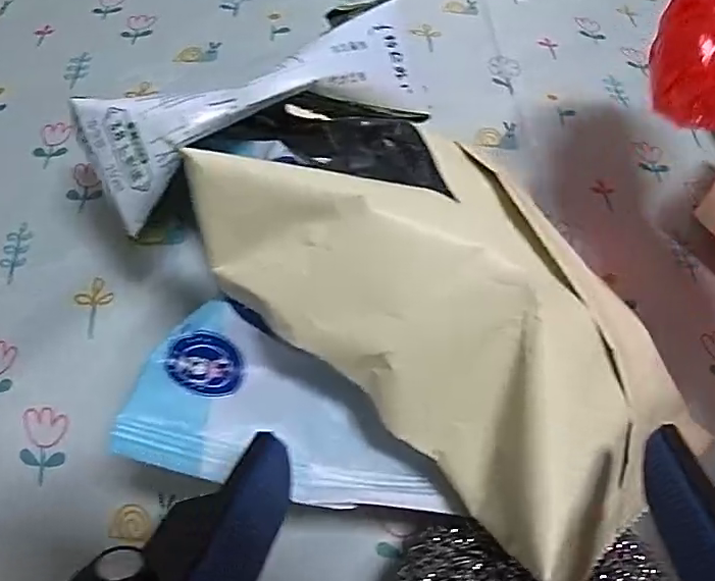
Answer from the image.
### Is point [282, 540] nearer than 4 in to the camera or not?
no

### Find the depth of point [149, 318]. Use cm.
roughly 19.3 cm

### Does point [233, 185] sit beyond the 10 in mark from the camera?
no

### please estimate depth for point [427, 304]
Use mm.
roughly 126 mm

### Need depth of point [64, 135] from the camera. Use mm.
roughly 230 mm

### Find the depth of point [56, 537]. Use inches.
roughly 6.1 in

